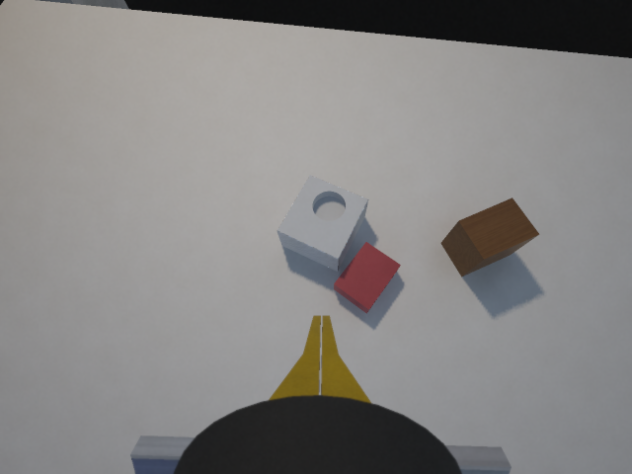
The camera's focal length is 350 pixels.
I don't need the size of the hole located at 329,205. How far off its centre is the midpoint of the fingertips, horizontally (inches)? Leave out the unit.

4.8

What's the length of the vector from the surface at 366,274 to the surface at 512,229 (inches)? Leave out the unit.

4.8

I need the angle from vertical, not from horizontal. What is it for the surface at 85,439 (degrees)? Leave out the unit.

90

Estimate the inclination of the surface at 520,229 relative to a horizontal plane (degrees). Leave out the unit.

0

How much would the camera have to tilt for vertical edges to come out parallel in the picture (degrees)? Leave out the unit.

68

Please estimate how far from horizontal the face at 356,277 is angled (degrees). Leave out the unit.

0

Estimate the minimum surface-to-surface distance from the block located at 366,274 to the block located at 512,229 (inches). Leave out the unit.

2.0

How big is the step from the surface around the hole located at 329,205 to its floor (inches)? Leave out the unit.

0.4

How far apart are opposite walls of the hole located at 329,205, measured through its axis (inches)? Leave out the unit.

1.2

